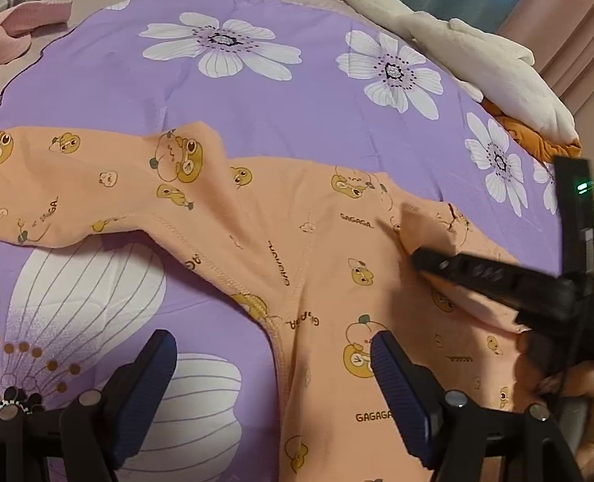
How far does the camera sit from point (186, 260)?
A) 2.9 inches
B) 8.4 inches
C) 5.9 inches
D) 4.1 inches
C)

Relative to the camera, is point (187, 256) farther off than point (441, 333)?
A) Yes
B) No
B)

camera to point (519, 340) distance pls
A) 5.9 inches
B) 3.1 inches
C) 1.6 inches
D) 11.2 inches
A)

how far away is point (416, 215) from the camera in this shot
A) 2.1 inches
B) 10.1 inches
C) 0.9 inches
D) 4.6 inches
B)

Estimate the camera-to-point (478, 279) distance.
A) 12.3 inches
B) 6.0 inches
B)

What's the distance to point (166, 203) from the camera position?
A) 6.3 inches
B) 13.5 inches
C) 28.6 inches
A)

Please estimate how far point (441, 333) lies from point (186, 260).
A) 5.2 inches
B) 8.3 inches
B)

